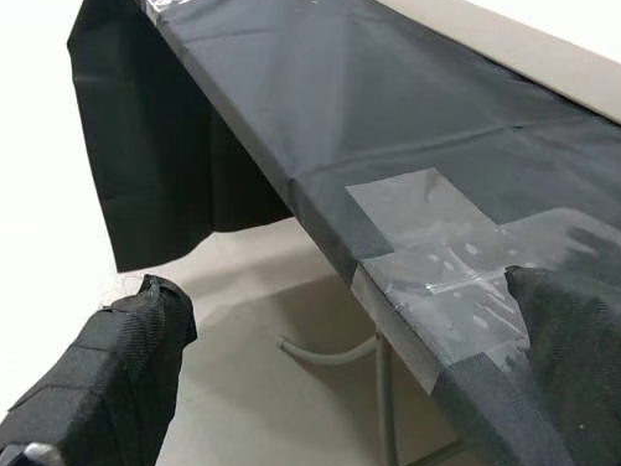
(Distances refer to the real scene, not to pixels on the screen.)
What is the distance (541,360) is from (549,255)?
0.145m

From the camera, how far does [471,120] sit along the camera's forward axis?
32.2 centimetres

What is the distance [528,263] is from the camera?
21.6 cm

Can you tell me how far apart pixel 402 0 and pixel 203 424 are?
72.6 cm

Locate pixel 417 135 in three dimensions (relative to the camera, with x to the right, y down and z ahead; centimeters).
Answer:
(6.4, -5.8, 30.2)

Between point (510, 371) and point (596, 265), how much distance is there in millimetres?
81

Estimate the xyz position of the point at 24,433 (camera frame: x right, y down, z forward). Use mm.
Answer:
(-35, 25, 62)

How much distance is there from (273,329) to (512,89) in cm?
78.3

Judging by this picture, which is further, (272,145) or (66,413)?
(272,145)

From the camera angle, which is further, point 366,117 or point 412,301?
point 366,117

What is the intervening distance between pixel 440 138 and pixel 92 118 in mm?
626

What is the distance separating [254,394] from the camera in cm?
92.5

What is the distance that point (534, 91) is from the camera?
1.225 ft

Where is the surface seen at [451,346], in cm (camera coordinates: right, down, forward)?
(5.1, 4.1, 17.9)

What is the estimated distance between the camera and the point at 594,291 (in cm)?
8.2

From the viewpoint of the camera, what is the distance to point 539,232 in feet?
0.769

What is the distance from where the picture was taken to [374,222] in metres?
0.234

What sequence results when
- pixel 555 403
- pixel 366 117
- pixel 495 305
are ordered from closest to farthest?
1. pixel 555 403
2. pixel 495 305
3. pixel 366 117

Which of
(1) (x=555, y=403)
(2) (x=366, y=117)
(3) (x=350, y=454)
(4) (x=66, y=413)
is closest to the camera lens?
(4) (x=66, y=413)

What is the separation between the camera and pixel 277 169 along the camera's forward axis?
277 millimetres

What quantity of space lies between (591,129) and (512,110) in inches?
2.05

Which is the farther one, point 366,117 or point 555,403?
point 366,117

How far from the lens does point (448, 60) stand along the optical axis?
40.7cm
